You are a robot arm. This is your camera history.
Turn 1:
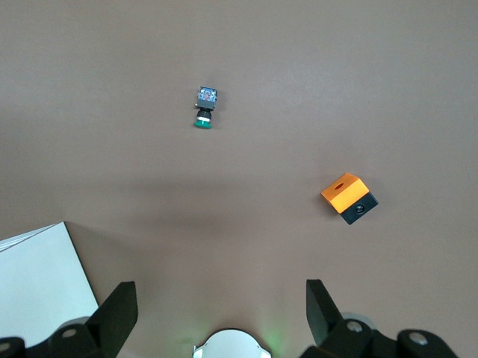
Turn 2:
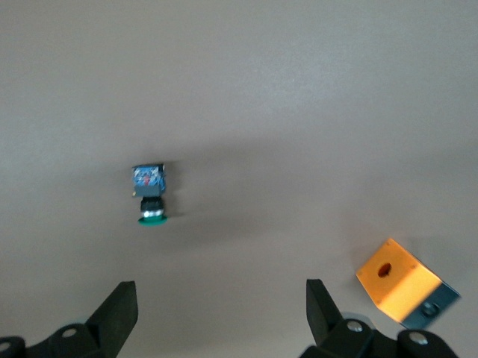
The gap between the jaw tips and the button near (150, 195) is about 23.9 centimetres.
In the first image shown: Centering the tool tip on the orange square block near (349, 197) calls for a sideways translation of 22.3 centimetres to the right.
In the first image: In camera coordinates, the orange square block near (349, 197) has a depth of 55.2 centimetres.
